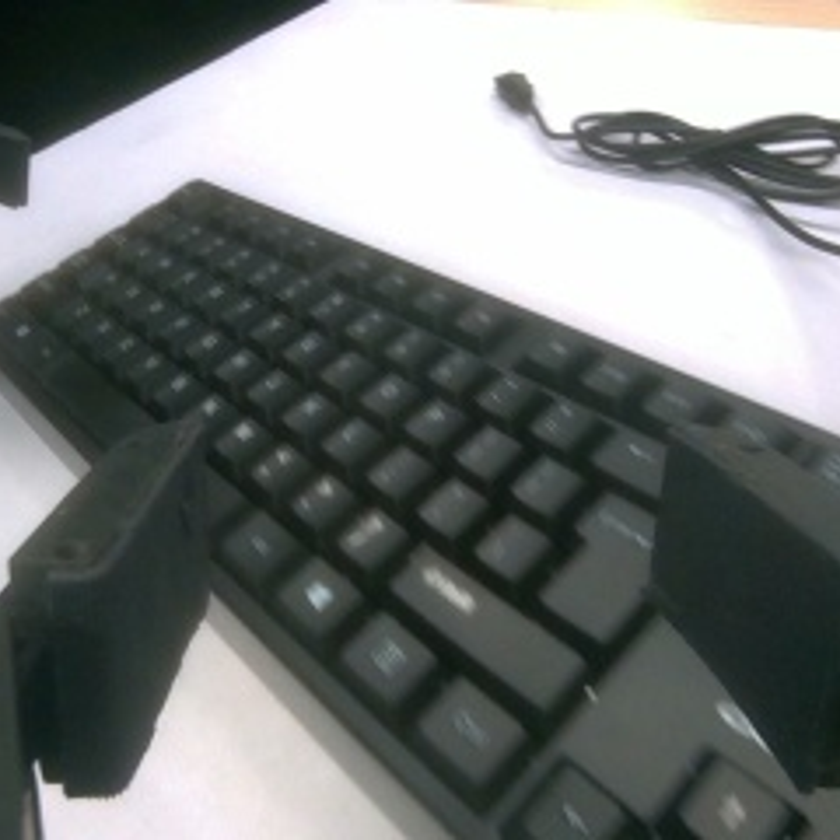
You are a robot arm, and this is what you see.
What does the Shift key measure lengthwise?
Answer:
Estimated 44 mm.
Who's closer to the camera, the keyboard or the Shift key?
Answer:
The Shift key is the nearer one.
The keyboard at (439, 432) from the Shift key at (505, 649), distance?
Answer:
Around 66 mm.
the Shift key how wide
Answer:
Close to 16 mm.
